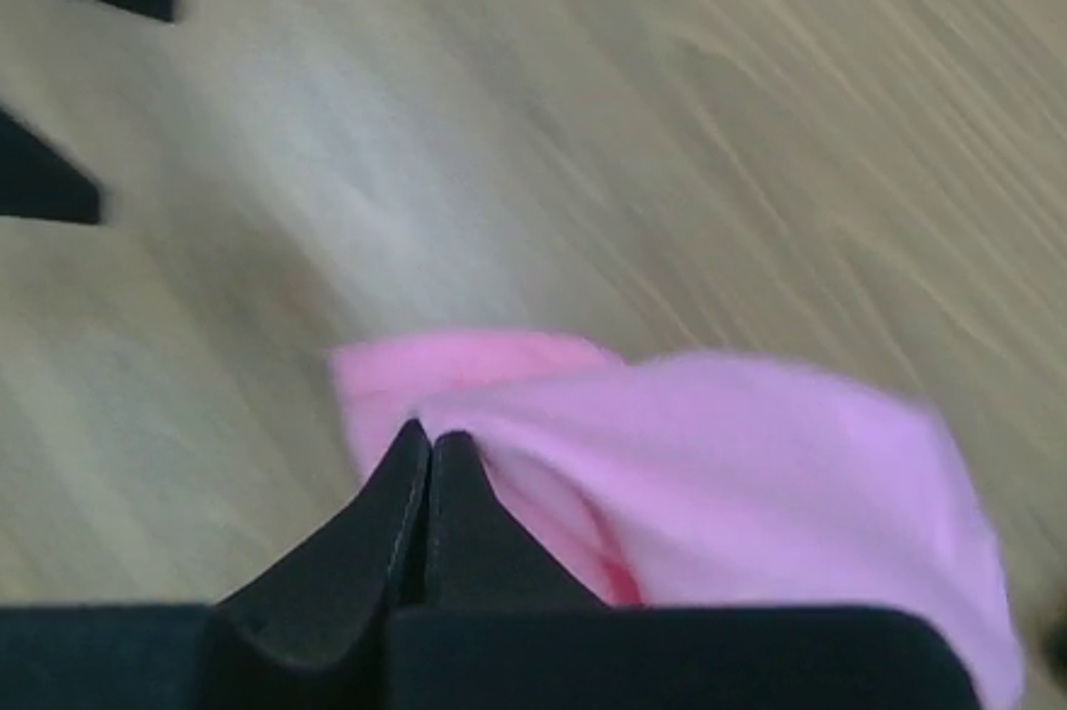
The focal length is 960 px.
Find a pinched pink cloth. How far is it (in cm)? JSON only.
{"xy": [818, 456], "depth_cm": 37.7}
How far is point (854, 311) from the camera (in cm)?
39.9
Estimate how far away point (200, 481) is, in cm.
39.5
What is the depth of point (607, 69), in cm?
42.5
